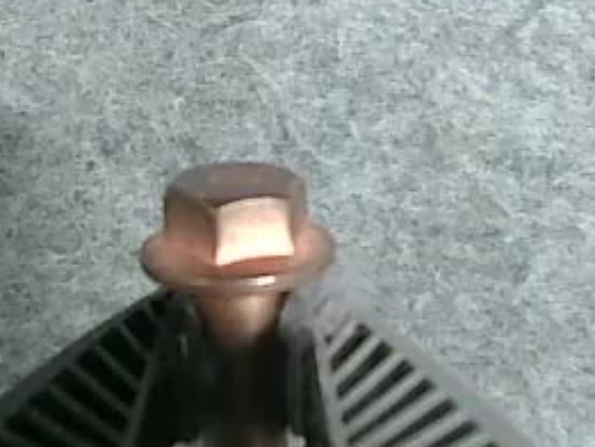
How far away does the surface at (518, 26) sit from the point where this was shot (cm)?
24.3 centimeters
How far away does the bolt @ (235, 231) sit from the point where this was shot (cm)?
12.0 centimeters
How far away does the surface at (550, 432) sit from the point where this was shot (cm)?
20.1 centimeters
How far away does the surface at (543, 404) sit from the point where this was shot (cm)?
20.3 centimeters
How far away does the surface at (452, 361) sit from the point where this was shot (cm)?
20.3 centimeters
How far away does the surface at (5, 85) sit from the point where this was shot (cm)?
21.0 centimeters
